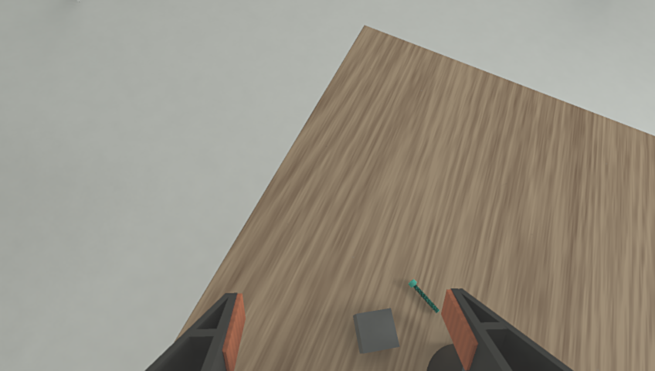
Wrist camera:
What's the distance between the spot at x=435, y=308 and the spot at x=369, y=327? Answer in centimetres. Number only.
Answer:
8.3
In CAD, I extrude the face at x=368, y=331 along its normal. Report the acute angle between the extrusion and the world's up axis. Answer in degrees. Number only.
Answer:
0
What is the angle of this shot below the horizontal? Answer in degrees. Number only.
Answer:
63
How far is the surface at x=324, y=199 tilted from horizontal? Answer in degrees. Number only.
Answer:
0
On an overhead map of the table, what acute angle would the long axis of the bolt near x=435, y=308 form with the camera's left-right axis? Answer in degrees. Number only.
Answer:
50
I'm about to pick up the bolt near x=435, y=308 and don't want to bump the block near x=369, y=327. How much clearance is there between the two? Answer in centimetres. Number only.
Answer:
3.9
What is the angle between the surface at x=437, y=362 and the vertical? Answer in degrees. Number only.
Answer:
0
